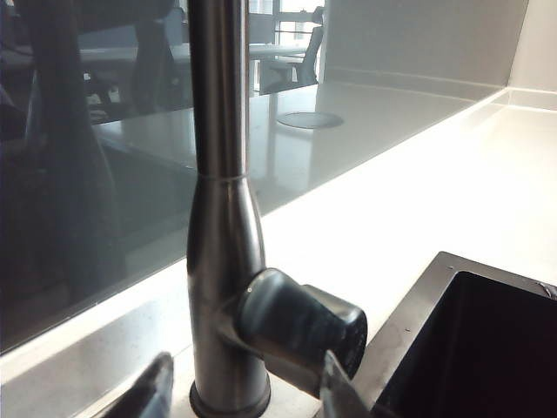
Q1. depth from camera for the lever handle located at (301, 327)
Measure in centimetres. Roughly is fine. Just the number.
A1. 16

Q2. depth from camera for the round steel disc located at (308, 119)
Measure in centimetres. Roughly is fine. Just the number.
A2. 39

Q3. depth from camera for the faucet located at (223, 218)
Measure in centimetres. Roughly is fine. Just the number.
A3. 18

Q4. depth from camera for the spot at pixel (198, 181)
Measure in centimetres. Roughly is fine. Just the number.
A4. 18

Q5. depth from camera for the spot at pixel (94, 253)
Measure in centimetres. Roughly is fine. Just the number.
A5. 23

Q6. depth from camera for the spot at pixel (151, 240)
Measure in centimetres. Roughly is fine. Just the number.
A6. 26

